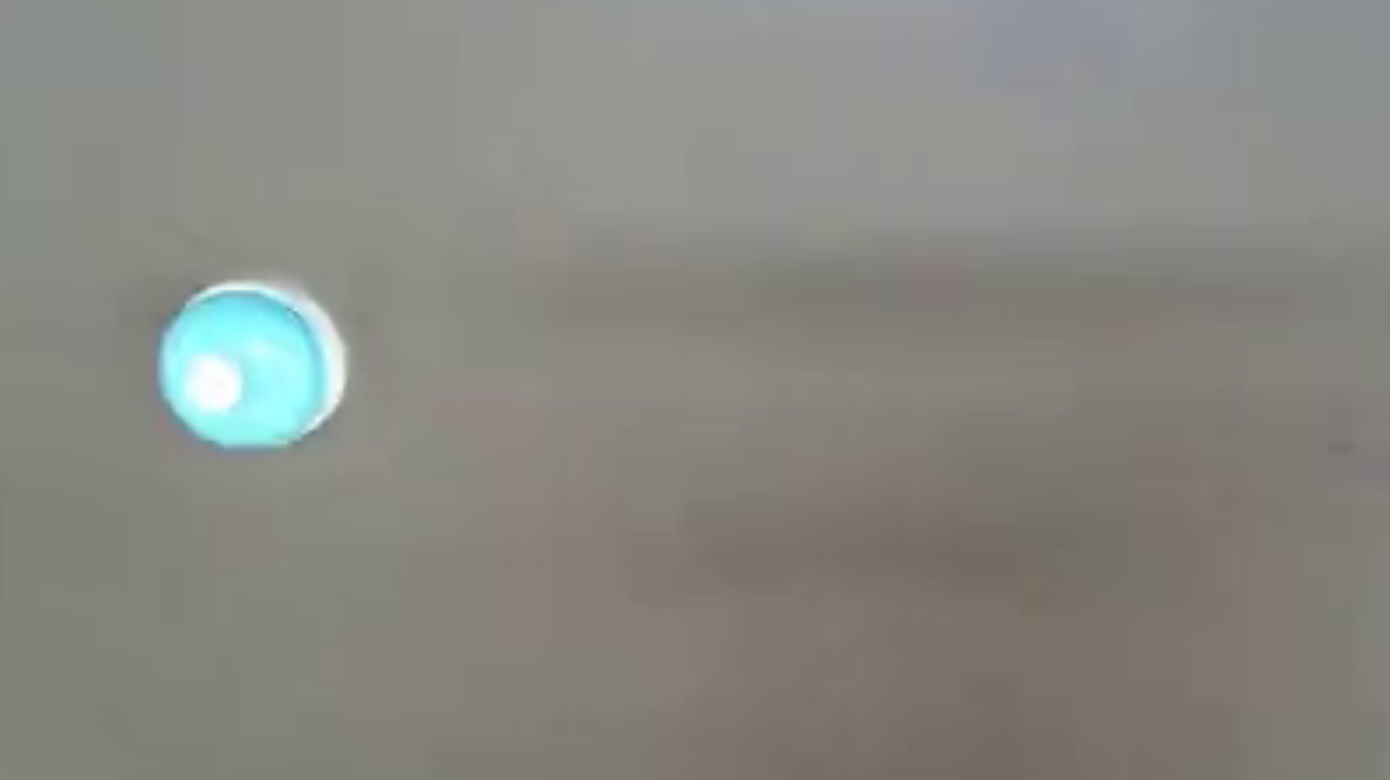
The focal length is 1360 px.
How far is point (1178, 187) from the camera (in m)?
0.488
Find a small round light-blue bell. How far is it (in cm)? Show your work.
Position in the image: (246, 355)
Edge pixels: (252, 281), (252, 449)
Apparent span = 449 − 281 = 168 px
Actual span ≈ 6.3 cm
Depth = focal length × actual span ÷ apparent span = 1360 × 6.3 ÷ 168 = 51.0 cm
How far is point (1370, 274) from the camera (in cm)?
49.6
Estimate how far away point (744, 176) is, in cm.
49.1
